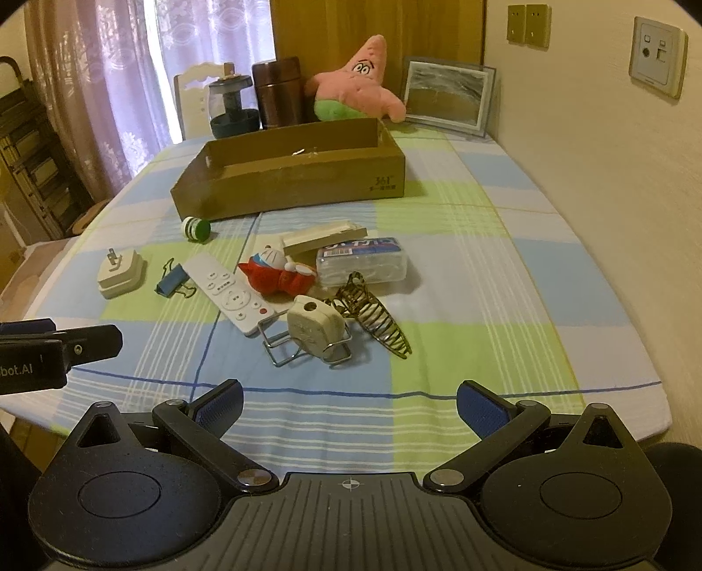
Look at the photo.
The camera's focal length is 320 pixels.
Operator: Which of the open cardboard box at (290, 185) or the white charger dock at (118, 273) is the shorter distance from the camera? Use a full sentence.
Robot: Depth-wise, of the open cardboard box at (290, 185) and the white charger dock at (118, 273), the nearer is the white charger dock.
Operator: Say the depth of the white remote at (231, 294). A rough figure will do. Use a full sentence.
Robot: The distance between the lens and the white remote at (231, 294) is 0.32 m.
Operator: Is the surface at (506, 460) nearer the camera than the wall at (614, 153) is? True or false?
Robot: true
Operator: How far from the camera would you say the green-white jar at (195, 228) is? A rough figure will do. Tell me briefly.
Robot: The green-white jar at (195, 228) sits 0.40 m from the camera.
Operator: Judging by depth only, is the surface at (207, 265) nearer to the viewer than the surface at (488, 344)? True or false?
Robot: false
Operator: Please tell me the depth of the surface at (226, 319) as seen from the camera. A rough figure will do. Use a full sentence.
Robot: The z-distance from the camera to the surface at (226, 319) is 0.32 m.
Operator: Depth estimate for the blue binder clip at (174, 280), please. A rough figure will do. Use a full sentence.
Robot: The blue binder clip at (174, 280) has a depth from the camera of 0.35 m.
